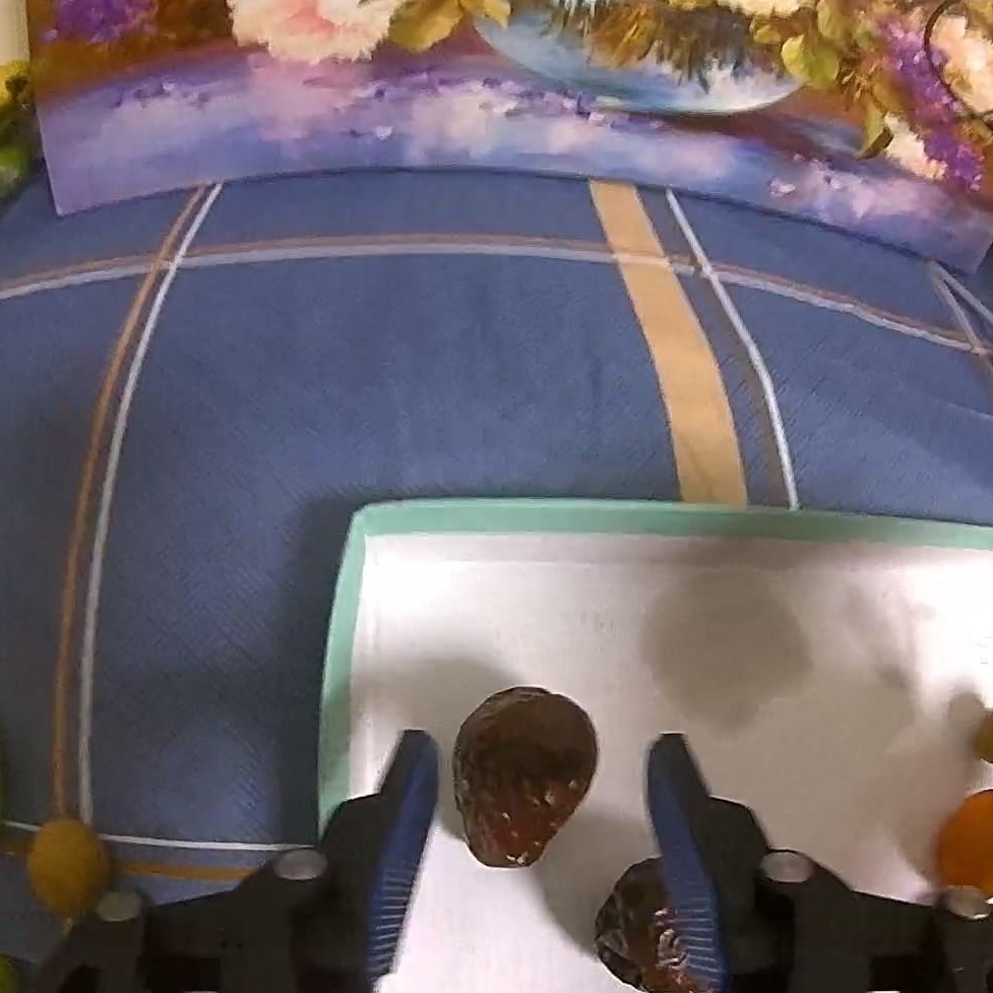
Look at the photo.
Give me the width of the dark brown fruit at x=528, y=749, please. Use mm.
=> 31 mm
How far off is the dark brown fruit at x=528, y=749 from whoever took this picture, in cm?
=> 13.1 cm
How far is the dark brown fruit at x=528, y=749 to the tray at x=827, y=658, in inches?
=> 4.6 in
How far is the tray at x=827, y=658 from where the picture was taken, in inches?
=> 7.6 in
